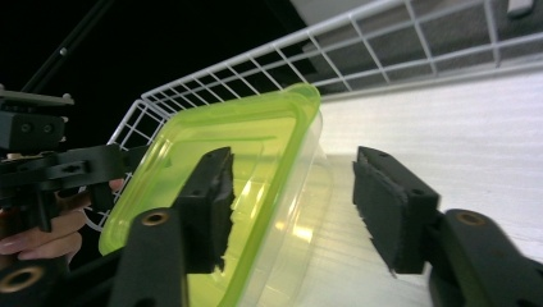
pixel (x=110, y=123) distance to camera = 103 cm
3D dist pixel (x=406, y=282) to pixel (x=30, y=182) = 21 cm
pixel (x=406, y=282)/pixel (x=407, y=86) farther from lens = pixel (x=407, y=86)
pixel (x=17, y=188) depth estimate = 17 cm
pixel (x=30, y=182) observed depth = 17 cm
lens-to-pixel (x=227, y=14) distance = 128 cm
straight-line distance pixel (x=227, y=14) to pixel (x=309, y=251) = 136 cm
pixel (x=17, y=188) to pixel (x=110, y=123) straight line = 97 cm
